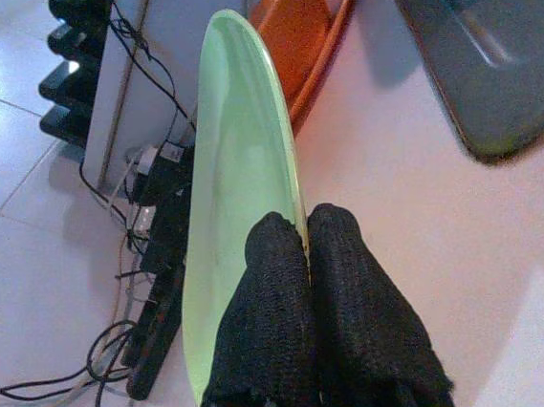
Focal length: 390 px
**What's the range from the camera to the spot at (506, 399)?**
9.5 centimeters

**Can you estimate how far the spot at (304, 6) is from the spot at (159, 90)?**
37.8 centimeters

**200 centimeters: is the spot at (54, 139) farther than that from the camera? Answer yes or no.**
No

